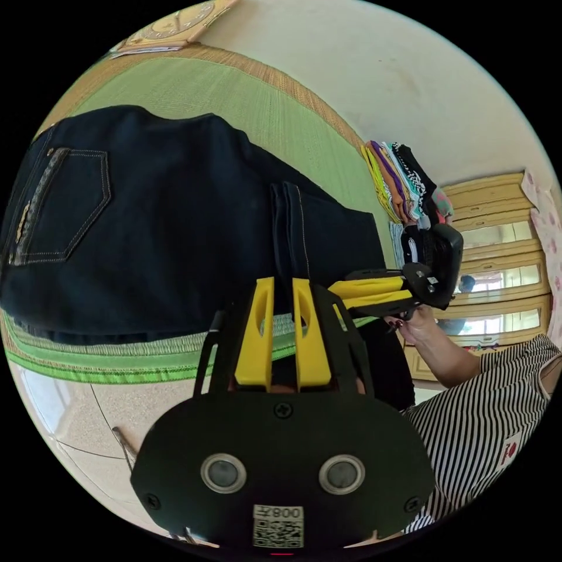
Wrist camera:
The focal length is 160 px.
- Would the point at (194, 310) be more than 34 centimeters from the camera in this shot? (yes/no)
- No.
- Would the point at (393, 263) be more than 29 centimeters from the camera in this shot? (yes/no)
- Yes.
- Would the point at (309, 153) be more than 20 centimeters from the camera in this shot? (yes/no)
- Yes.
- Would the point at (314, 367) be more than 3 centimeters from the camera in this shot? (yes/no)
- Yes.
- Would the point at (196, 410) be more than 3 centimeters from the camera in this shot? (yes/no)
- Yes.
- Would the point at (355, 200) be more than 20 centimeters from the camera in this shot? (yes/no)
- Yes.
